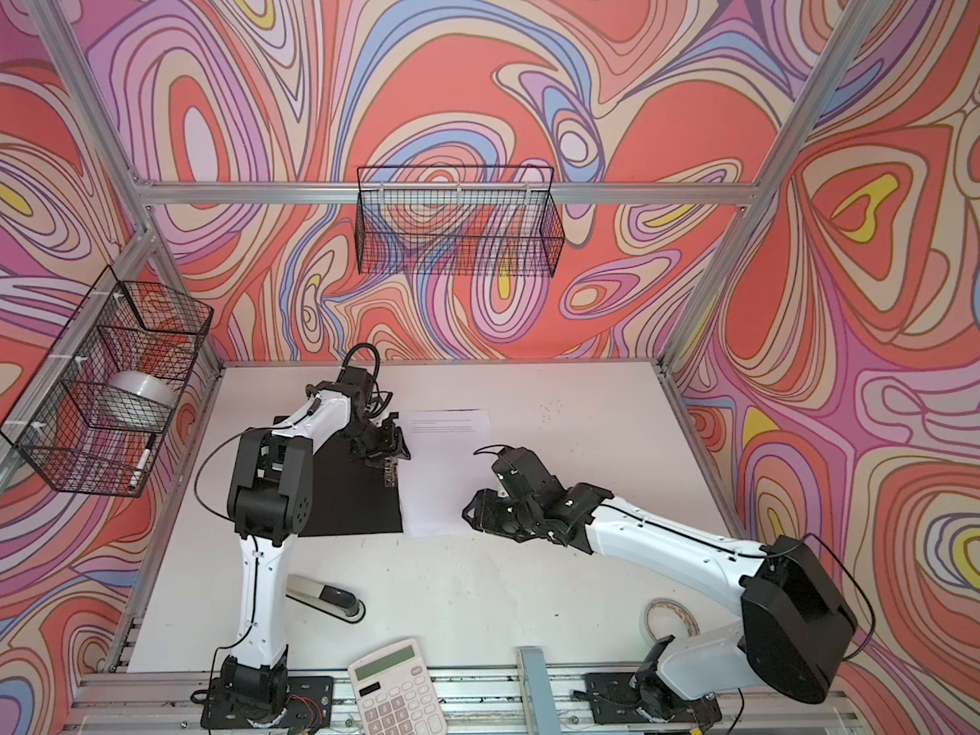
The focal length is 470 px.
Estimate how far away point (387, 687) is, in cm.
73.9
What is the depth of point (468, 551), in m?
0.91
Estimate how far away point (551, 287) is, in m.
1.12
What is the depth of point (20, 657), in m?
0.65
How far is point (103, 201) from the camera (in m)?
0.85
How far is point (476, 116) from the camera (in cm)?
86.4
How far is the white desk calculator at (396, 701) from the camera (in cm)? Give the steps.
Real size ≈ 11.7 cm
Edge pixels: (359, 713), (432, 689)
Size in the image = √((432 − 359)² + (713 − 689)²) = 77 px
Distance = focal length × real size ÷ size in the image = 470 × 11.7 ÷ 77 = 71.4 cm
